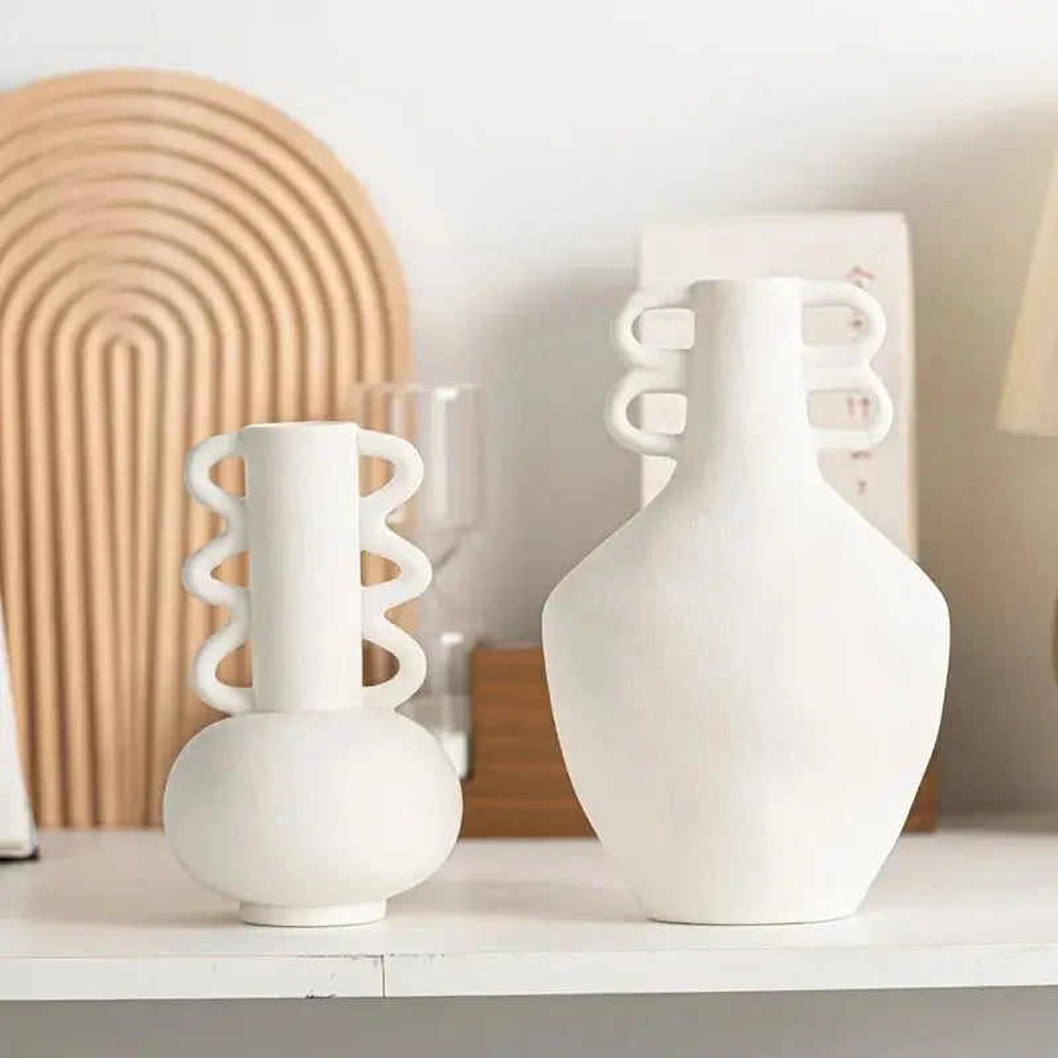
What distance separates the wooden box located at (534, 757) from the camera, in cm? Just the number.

162

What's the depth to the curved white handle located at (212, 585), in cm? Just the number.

132

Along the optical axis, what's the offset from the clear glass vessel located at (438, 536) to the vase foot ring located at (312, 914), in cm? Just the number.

-36

